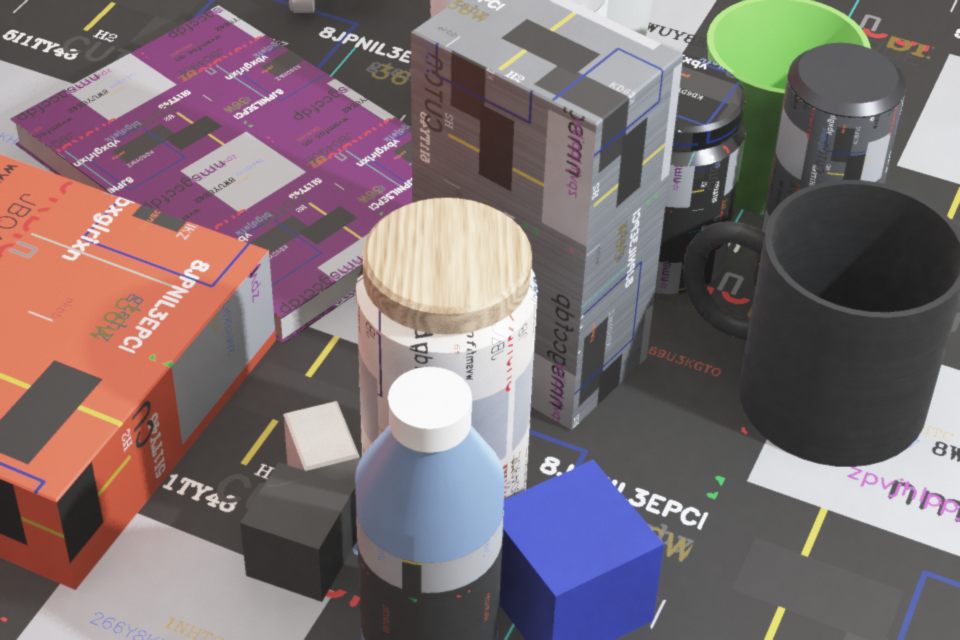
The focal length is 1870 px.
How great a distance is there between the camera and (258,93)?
1.011 metres

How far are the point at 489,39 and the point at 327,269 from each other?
0.183 metres

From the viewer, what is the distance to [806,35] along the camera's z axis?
3.178 ft

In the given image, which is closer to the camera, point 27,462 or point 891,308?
point 27,462

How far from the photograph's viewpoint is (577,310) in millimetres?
813

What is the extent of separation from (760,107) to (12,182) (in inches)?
14.28

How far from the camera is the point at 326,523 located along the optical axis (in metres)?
0.779

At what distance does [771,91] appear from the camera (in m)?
0.907

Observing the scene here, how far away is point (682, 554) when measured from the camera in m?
0.817

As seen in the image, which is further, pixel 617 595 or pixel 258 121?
pixel 258 121

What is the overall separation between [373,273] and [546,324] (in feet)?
0.450

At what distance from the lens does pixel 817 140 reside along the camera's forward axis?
84.2 cm

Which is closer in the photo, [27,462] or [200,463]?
[27,462]

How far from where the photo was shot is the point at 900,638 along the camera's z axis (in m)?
0.788

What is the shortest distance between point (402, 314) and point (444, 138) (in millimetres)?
122

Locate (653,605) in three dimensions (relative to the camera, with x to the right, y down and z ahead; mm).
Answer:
(73, 119, 783)

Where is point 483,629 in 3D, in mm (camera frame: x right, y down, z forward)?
(1, 123, 746)
